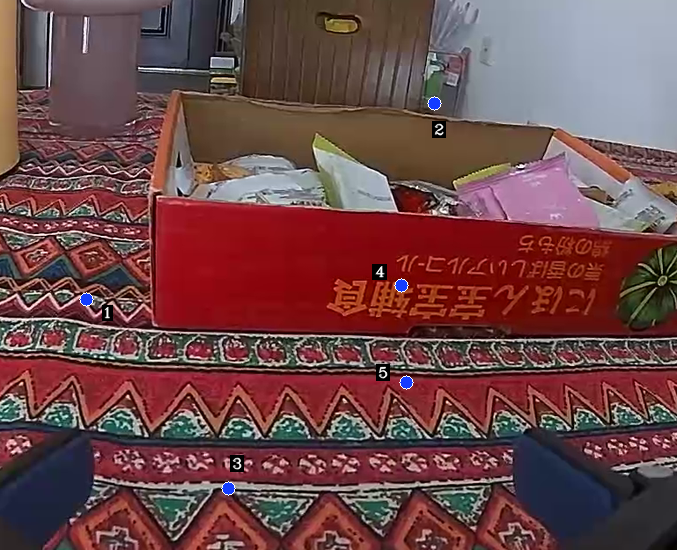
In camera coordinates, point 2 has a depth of 82.6 inches.
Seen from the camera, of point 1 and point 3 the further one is point 1.
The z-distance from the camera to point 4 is 12.8 inches.
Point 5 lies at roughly 12.1 inches from the camera.
